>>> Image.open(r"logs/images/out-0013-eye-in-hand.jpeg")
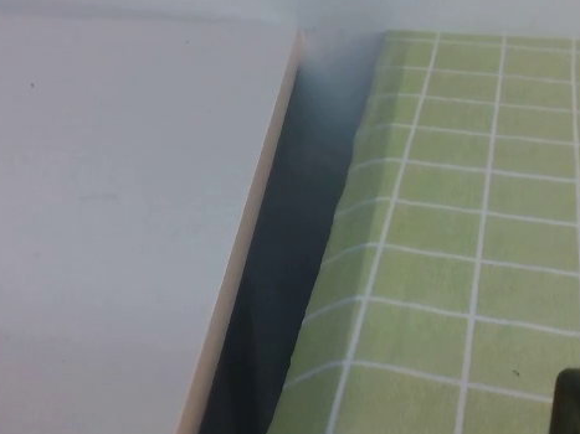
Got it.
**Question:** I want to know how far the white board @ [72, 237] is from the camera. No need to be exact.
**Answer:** Approximately 0.41 m.

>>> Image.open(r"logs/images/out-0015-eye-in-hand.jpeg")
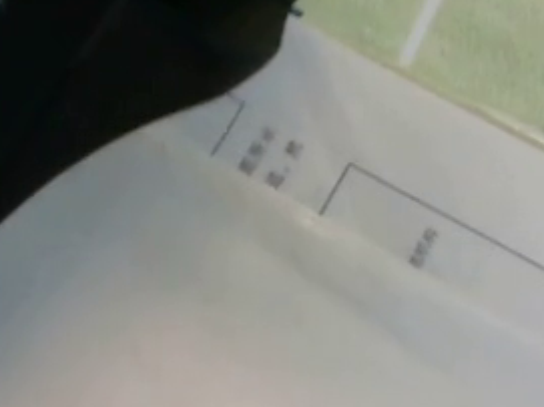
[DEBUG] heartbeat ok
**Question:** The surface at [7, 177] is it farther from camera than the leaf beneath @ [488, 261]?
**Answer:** no

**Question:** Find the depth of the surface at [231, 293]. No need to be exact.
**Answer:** Approximately 0.21 m.

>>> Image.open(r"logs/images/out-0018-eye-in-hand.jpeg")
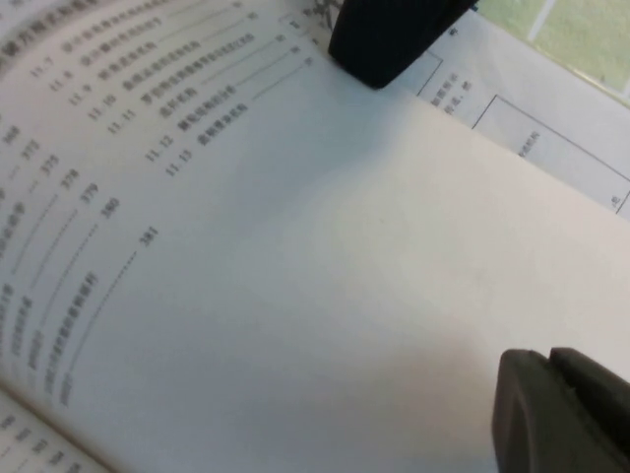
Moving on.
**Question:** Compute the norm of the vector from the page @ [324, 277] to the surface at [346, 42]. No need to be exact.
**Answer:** Just about 0.07 m.

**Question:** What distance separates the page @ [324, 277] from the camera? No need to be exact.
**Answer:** I'd estimate 0.15 m.

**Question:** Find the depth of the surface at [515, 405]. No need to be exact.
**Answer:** The surface at [515, 405] sits about 0.10 m away.

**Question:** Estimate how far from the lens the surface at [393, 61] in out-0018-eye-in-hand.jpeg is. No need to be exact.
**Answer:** The camera is 0.17 m from the surface at [393, 61] in out-0018-eye-in-hand.jpeg.

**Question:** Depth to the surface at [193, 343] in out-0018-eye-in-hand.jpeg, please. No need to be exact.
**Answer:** About 0.14 m from the camera.

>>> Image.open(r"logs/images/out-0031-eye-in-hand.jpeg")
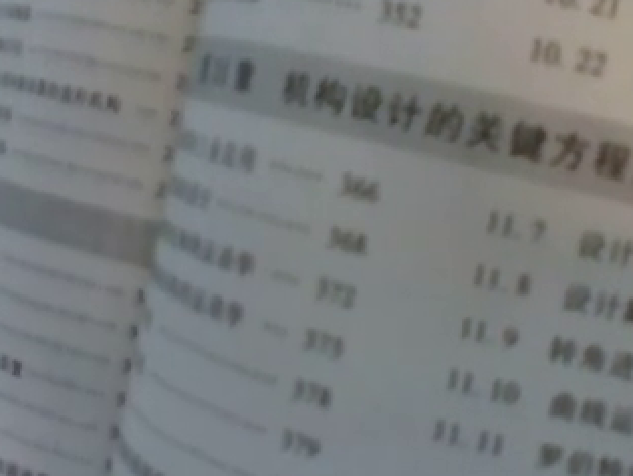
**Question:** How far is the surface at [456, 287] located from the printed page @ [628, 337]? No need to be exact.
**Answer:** Somewhere around 0.02 m.

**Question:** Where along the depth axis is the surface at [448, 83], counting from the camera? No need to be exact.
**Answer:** Maybe 0.14 m.

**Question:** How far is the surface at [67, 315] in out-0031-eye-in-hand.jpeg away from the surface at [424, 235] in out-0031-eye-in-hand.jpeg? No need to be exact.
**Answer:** I'd say 0.08 m.

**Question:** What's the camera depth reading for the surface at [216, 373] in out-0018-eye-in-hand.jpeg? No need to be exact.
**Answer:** Depth: 0.15 m.

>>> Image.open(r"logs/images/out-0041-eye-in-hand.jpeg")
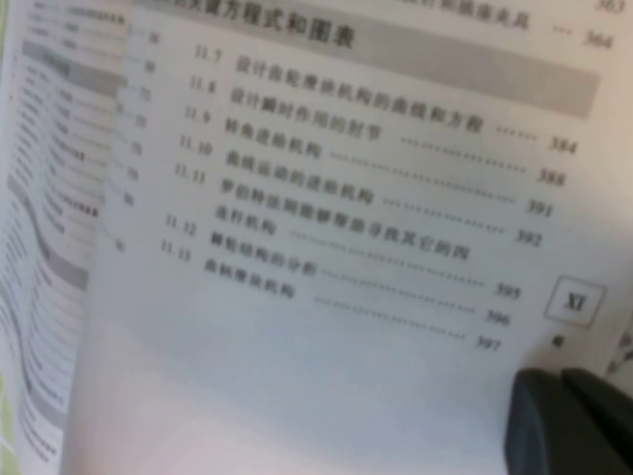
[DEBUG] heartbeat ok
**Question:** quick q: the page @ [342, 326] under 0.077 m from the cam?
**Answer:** no

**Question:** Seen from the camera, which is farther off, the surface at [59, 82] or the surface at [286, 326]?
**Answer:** The surface at [59, 82] is further away.

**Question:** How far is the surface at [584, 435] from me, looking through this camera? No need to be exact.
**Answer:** 0.09 m or so.

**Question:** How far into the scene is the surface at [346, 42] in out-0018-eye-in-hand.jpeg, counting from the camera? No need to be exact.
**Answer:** I'd say 0.17 m.

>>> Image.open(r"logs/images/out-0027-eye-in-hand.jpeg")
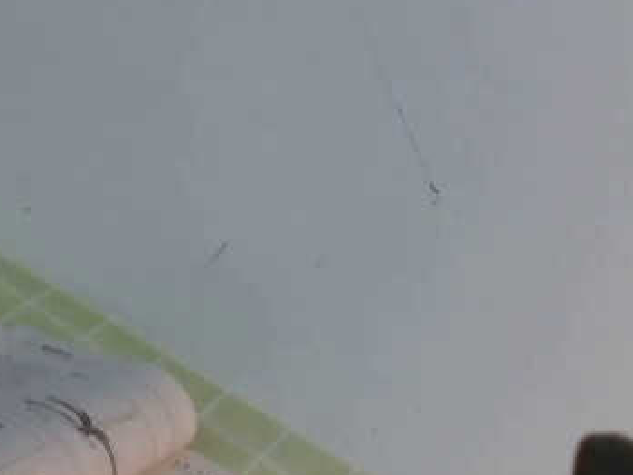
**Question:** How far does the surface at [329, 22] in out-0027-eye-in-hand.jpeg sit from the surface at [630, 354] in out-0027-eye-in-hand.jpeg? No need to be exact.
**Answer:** Somewhere around 0.24 m.

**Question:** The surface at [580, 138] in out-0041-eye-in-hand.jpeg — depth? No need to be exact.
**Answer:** About 0.11 m from the camera.

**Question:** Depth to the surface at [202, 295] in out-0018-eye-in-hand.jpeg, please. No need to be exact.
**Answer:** Maybe 0.15 m.

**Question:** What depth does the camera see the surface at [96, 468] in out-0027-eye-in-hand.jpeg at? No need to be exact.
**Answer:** It's roughly 0.56 m from the lens.

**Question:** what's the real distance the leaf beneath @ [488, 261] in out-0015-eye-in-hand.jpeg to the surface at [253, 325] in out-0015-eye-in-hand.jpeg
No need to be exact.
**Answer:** approx 0.04 m

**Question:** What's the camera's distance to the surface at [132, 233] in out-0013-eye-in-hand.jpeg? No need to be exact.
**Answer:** Depth: 0.41 m.

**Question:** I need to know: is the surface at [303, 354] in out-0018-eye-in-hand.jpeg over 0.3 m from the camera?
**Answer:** no

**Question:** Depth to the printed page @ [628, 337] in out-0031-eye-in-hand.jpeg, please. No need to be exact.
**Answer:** Its depth is about 0.13 m.

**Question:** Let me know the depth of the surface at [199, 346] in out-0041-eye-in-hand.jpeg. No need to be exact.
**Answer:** Maybe 0.14 m.

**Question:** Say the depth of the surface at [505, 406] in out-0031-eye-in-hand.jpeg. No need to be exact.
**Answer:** 0.14 m or so.

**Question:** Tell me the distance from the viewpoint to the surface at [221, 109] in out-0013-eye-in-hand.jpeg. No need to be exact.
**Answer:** That's 0.51 m.

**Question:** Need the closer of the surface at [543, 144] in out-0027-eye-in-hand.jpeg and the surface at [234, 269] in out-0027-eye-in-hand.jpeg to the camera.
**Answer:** The surface at [543, 144] in out-0027-eye-in-hand.jpeg, it seems.

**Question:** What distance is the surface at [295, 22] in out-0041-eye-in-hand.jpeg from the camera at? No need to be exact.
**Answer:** Around 0.12 m.

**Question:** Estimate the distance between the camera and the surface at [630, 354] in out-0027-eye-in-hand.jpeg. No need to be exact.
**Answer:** About 0.60 m from the camera.

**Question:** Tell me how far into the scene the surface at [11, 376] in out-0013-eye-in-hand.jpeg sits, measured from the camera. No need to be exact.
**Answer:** I'd estimate 0.33 m.

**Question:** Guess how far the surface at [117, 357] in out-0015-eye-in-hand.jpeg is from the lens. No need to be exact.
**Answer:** About 0.20 m from the camera.

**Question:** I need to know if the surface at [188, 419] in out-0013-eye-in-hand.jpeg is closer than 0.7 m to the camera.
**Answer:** yes

